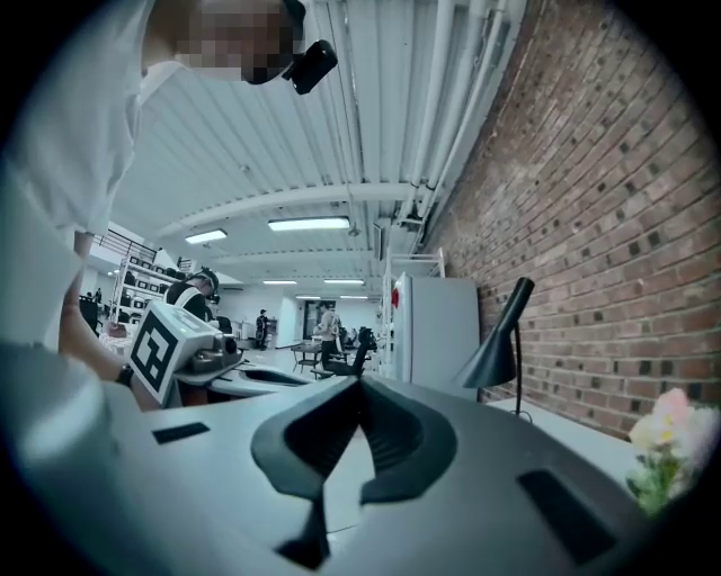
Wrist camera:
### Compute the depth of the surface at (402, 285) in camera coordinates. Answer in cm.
117

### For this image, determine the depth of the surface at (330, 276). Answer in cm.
413

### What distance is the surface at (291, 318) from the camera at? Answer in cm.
452

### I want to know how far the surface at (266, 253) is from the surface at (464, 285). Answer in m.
4.25

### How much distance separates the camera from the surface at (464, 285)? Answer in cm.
110

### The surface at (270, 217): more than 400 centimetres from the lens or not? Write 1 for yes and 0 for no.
0

